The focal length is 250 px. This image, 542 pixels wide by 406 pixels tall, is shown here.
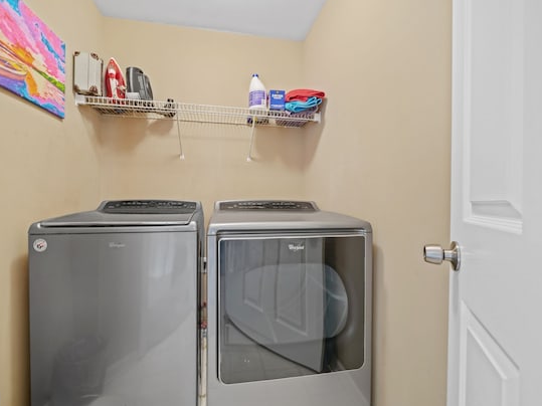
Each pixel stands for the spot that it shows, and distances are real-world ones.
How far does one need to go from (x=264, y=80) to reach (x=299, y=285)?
172cm

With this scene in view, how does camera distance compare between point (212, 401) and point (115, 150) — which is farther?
point (115, 150)

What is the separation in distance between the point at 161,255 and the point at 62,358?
571 millimetres

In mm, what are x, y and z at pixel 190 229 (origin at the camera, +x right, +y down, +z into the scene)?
(-367, 119, 1131)

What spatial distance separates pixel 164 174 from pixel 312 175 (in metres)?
1.17

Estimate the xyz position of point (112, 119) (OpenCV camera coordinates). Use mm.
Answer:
(-1220, -643, 1864)

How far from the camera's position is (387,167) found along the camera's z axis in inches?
44.9

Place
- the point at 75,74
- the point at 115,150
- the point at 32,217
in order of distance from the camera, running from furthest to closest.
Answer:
the point at 115,150
the point at 75,74
the point at 32,217

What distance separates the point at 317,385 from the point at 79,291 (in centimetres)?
114

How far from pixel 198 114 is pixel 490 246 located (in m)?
1.91

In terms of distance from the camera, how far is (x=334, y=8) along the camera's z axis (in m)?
1.62

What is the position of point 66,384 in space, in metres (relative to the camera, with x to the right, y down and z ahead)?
(-0.86, 0.76, 1.03)

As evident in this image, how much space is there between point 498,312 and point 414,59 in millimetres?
891

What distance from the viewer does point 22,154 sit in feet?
3.33

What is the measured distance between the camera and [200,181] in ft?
6.65

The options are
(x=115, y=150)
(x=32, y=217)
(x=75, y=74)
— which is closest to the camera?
(x=32, y=217)

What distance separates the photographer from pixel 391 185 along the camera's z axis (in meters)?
1.11

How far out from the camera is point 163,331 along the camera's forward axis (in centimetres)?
110

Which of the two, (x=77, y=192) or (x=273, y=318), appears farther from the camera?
(x=77, y=192)

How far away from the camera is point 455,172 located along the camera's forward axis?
63 centimetres

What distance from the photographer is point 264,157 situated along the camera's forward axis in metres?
2.16

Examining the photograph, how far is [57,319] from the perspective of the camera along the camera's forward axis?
3.34ft

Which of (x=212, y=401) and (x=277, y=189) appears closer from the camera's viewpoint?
(x=212, y=401)
